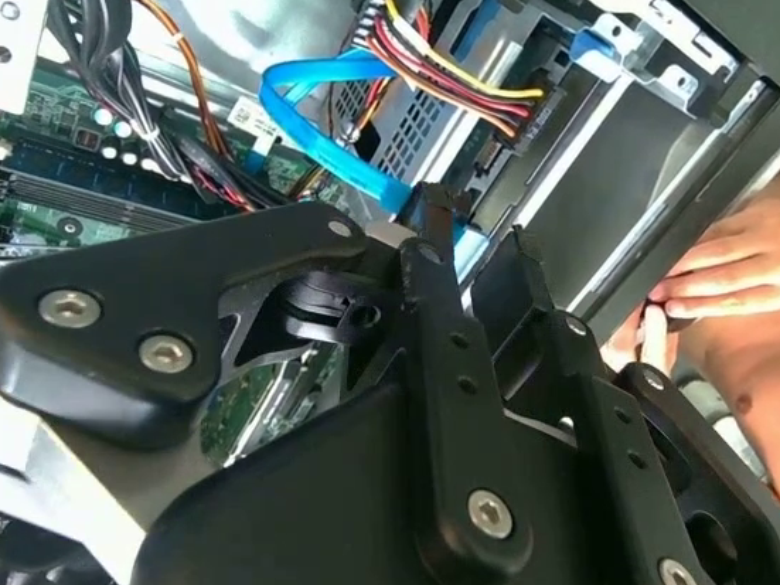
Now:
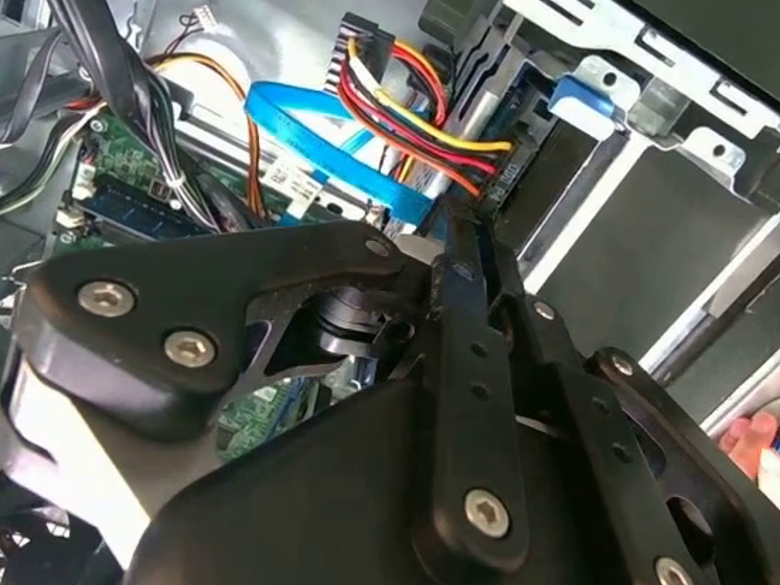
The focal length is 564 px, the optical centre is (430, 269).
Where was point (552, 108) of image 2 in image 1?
[577, 59]
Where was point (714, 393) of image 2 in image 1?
[669, 262]
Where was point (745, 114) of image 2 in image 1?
[710, 56]
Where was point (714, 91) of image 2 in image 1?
[693, 40]
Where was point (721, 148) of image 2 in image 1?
[683, 79]
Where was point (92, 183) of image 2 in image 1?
[2, 138]
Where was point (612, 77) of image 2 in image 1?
[618, 29]
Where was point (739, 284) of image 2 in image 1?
[690, 181]
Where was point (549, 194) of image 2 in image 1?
[556, 125]
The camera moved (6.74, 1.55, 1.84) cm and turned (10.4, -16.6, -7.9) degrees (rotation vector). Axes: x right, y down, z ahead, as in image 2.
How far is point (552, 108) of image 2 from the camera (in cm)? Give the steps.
In image 1: (577, 59)
Lens distortion: small
Without the rotation = (577, 59) rotated by (-10.4, 16.6, 7.9) degrees = (783, 185)
Disparity in x = 783 - 552 = 231 px
Pixels from centre = 783 - 430 = 353 px
Depth = (focal length * move right - pixels from centre * move ahead) / disparity = (564 * 6.74 - 353 * 1.84) / 231 = (3801.36 - 649.52) / 231 = 3151.84 / 231 = 13.6 cm
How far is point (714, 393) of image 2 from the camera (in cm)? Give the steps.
In image 1: (669, 262)
Lens distortion: small
Without the rotation = (669, 262) rotated by (-10.4, 16.6, 7.9) degrees = (895, 428)
Disparity in x = 895 - 714 = 181 px
Pixels from centre = 895 - 430 = 465 px
Depth = (focal length * move right - pixels from centre * move ahead) / disparity = (564 * 6.74 - 465 * 1.84) / 181 = (3801.36 - 855.6) / 181 = 2945.76 / 181 = 16.3 cm
